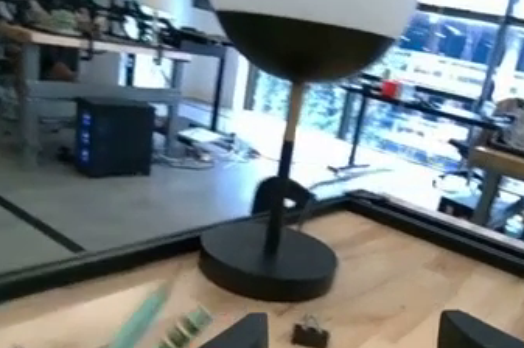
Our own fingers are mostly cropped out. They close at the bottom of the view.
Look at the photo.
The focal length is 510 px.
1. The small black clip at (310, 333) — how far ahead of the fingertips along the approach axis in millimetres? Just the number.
286
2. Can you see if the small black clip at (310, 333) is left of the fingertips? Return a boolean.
True
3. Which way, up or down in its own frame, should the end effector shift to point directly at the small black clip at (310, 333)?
down
